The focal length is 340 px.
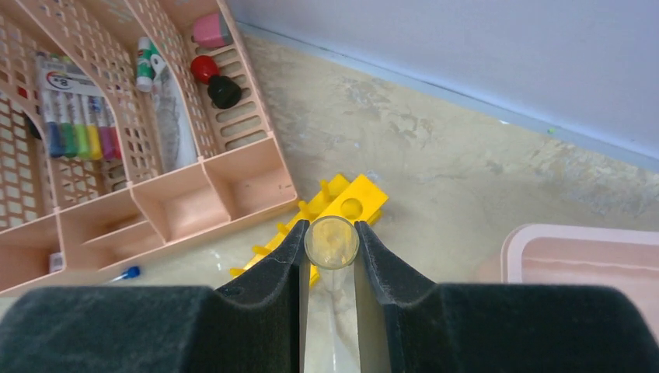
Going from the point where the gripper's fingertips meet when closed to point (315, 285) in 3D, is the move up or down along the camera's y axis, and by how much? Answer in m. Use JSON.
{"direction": "down", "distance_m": 0.098}

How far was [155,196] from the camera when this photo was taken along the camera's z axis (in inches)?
15.30

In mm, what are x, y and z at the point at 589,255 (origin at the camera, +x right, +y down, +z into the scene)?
(271, 67, 357)

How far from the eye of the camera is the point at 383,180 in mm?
441

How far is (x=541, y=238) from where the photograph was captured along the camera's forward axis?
27.3 centimetres

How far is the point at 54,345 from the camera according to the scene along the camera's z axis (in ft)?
0.101

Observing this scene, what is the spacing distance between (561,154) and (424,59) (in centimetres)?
22.1

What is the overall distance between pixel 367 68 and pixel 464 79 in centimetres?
13.6

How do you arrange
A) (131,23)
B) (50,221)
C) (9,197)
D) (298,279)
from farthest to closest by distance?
(131,23), (9,197), (50,221), (298,279)

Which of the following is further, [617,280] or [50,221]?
[617,280]

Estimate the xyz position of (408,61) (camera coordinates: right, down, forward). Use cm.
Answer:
(10.1, -18.2, 47.0)

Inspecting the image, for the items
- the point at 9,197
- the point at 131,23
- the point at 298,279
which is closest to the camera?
the point at 298,279

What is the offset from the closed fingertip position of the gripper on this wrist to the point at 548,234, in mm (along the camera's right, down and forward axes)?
(174, 19, 122)

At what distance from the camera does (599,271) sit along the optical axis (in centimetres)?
39.6

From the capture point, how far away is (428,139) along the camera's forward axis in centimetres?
45.5

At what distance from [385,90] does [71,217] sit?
0.413 metres

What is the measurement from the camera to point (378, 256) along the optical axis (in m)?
0.100

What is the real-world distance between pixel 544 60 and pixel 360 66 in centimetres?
23.1

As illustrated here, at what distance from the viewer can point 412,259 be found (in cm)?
41.4

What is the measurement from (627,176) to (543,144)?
4.36 inches

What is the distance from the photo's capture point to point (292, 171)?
44.9 cm

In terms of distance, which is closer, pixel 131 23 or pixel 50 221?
pixel 50 221

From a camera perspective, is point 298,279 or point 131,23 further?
point 131,23

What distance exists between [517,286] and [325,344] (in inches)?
15.55

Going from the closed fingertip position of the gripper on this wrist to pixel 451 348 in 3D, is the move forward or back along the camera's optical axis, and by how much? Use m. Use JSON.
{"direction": "back", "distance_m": 0.112}

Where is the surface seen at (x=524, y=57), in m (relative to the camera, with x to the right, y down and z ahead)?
(0.218, -0.155, 0.385)

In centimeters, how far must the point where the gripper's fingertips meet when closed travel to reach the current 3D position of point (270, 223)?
29.6
